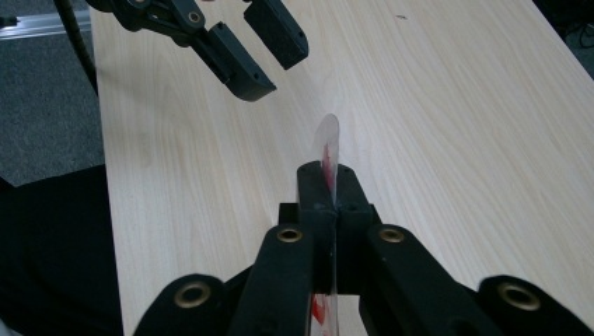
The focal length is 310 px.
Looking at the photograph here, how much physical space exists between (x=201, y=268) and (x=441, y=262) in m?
0.224

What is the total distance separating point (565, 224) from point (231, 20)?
0.438 m

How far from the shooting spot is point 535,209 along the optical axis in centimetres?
32.1

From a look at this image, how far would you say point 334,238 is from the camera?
0.262 ft

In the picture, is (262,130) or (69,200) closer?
(262,130)

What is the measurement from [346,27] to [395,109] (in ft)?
0.425

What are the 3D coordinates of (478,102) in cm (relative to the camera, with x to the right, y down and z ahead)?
(21.9, -7.8, 36.5)

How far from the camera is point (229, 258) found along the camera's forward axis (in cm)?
27.1

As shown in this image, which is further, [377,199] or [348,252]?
[377,199]

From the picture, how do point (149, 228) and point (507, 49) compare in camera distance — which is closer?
point (149, 228)

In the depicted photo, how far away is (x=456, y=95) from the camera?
365mm

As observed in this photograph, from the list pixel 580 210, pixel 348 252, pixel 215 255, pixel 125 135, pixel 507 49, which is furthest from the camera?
pixel 507 49

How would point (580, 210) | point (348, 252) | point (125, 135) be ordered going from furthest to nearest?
point (580, 210) > point (125, 135) > point (348, 252)

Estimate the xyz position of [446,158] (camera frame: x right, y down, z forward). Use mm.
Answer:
(164, -10, 332)

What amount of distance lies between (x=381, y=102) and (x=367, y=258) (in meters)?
0.304

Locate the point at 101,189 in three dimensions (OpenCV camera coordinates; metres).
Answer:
(-0.229, 0.026, 0.355)

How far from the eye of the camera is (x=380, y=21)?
15.62 inches

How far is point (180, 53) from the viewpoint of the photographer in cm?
34.5

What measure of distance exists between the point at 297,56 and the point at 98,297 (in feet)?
1.071

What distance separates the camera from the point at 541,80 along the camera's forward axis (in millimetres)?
389

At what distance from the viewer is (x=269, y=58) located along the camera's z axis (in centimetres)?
35.6

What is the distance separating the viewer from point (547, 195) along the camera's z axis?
0.329 metres

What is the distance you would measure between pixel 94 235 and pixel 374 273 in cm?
36.0
